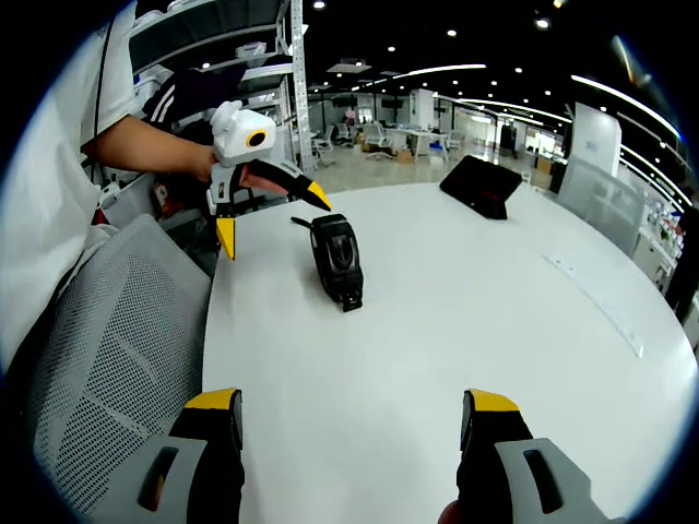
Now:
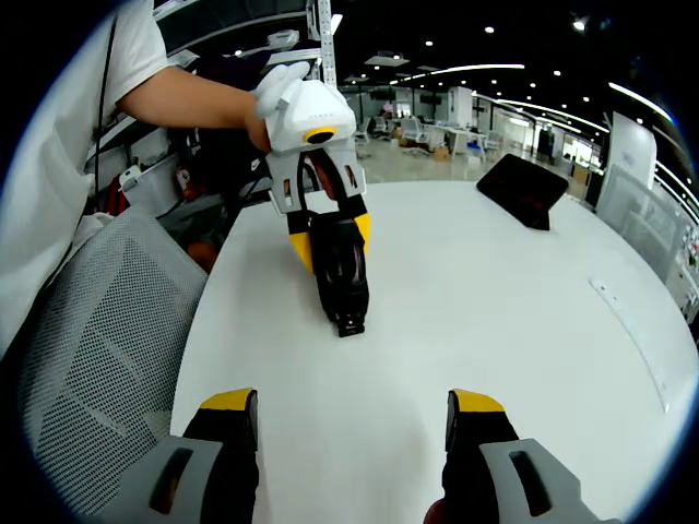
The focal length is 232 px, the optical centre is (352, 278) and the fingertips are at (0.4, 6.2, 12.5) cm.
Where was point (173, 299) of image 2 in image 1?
[182, 303]
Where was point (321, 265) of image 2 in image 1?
[327, 257]
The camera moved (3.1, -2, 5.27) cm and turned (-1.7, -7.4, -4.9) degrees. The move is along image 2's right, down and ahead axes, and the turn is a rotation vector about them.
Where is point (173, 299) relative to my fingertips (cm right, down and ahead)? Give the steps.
In image 1: (182, 303)
Lens distortion: too large to triangulate
Estimated depth ≈ 23.3 cm
Right of the camera ≈ -23.2 cm
Down from the camera ≈ 2.8 cm
Offset = (right, down, depth) − fingertips = (-23.2, 2.8, 23.3) − (0.4, 6.2, 12.5) = (-23.6, -3.4, 10.8) cm
Between the fingers? no
